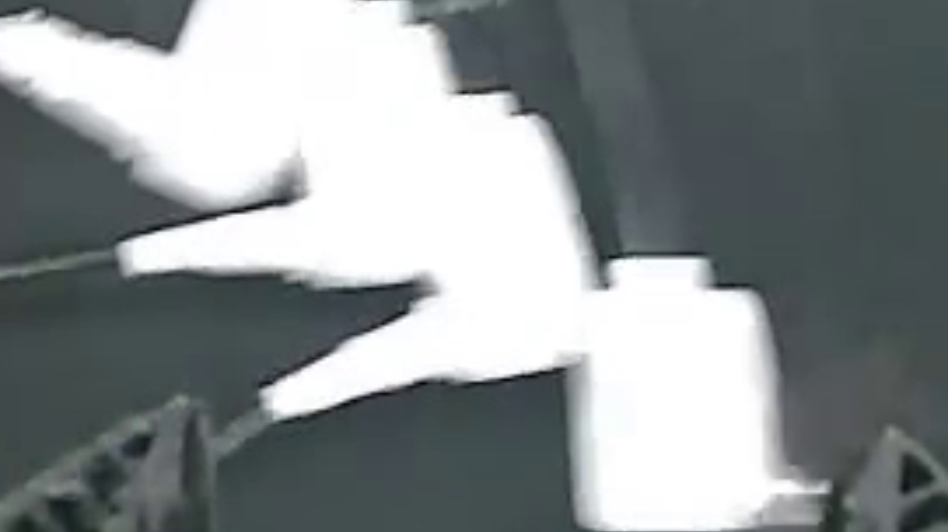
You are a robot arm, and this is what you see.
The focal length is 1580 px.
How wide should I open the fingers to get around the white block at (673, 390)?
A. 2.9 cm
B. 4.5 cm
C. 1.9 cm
B. 4.5 cm

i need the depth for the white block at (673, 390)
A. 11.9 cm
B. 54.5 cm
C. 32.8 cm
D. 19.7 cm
C. 32.8 cm

